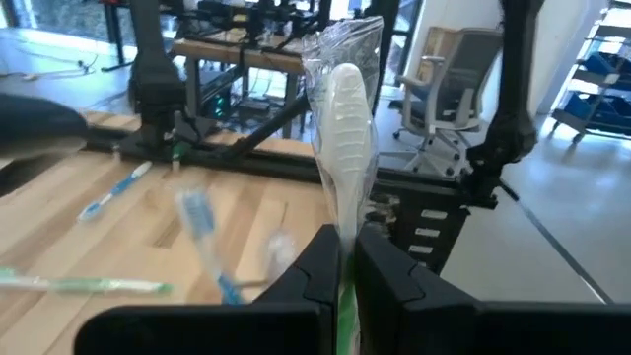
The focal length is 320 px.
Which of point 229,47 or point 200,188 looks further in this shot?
point 229,47

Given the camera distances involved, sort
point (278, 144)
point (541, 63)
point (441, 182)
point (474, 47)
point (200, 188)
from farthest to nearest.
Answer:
point (541, 63)
point (474, 47)
point (278, 144)
point (441, 182)
point (200, 188)

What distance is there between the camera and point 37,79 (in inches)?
130.36

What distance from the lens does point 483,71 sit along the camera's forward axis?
2.165m

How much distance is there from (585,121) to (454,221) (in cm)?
436.6

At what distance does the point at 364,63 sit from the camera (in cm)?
10.8

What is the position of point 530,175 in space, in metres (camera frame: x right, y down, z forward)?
(2.028, -0.052, 3.008)

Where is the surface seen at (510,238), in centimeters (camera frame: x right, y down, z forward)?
(125.1, 37.4, 205.8)

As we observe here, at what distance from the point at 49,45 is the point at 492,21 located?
5810 millimetres

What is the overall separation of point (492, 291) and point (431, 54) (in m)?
3.921

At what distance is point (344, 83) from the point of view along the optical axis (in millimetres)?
101

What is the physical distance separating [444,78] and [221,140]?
6.091ft

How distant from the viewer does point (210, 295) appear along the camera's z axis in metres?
0.349

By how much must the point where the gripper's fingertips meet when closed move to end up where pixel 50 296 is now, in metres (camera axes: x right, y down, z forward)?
(-0.280, 0.098, 0.210)

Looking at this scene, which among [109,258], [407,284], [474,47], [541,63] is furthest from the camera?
[541,63]

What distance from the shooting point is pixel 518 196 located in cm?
237.4

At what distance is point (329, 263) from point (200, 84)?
2041 millimetres

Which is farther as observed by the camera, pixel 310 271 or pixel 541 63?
pixel 541 63

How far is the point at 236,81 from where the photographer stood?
2.846m

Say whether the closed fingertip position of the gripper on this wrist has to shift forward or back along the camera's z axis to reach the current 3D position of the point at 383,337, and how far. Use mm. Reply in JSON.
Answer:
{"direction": "back", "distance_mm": 42}

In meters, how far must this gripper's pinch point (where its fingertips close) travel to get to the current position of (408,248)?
0.572

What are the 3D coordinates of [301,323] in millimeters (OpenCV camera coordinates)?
(-2, 16, 35)

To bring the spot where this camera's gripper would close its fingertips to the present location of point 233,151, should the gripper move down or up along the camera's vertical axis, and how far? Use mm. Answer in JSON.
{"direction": "up", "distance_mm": 71}

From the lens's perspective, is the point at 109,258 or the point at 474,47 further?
the point at 474,47

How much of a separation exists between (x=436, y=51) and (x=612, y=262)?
3.532 m

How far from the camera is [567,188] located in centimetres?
284.3

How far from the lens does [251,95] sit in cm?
304.9
